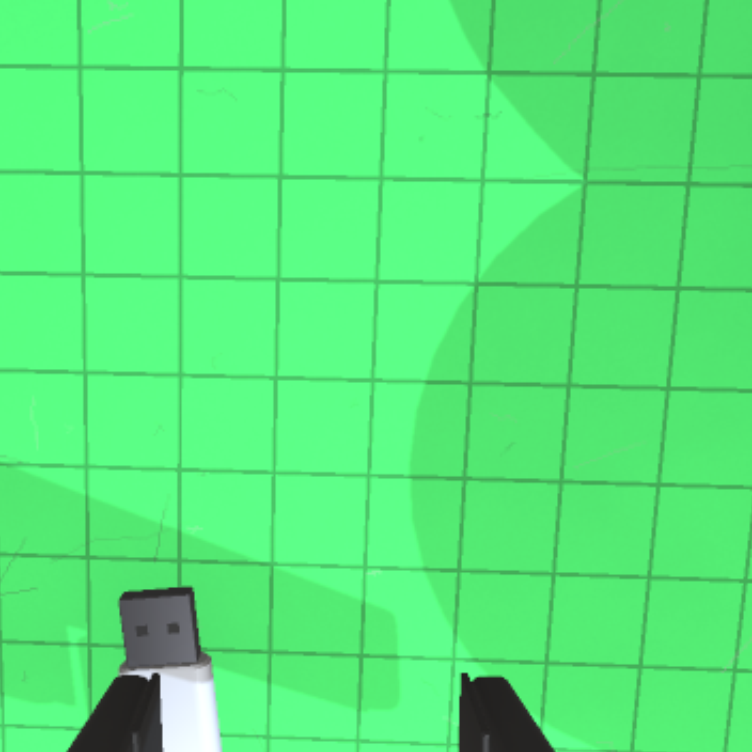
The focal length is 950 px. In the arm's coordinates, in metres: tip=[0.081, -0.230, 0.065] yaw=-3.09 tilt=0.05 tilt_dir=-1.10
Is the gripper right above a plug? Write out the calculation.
Plug: at (182, 684)
Going straight down, the gripper lands at: (311, 691)
Error right in the picture ≈ -0.022 m
Error up in the picture ≈ 0.005 m
Picture right, in the arm's axes = (cos(yaw), sin(yaw)) = (cos(-3.09), sin(-3.09)) = (-0.999, -0.052)
Picture up, in the arm's axes = (-sin(yaw), cos(yaw)) = (0.052, -0.999)
Move = error right × picture right + error up × picture up = -0.022 × (-0.999, -0.052) + 0.005 × (0.052, -0.999) = (0.022, -0.004) m
Target = tip + move = (0.081, -0.230) + (0.022, -0.004) = (0.103, -0.234) m
Distance to move = √(0.022² + (-0.004)²) = 0.022 m
Lined up (within 0.02 m)? 0.022 ≥ 0.02, so no
